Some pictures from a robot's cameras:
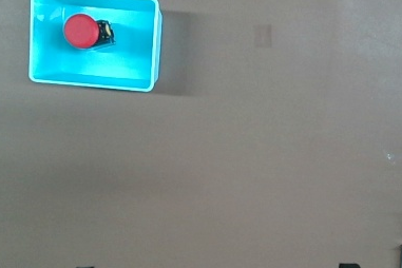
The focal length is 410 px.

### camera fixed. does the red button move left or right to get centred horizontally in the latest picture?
right

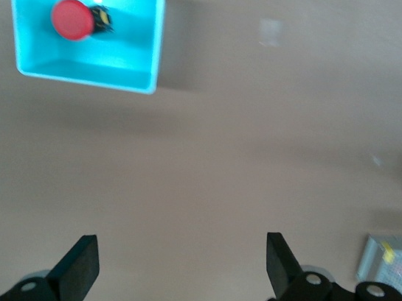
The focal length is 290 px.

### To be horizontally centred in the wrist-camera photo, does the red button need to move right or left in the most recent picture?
right

